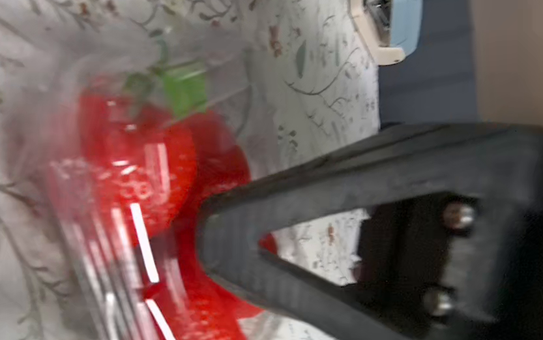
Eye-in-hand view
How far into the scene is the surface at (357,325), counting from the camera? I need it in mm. I'd estimate 113mm.
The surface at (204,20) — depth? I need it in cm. The depth is 20.7cm.
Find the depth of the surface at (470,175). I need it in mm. About 110mm.
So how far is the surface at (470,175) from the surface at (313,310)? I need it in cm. Best guess: 4.6cm.
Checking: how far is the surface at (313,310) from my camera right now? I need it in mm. The surface at (313,310) sits about 112mm away.
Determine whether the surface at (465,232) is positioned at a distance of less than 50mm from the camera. nope
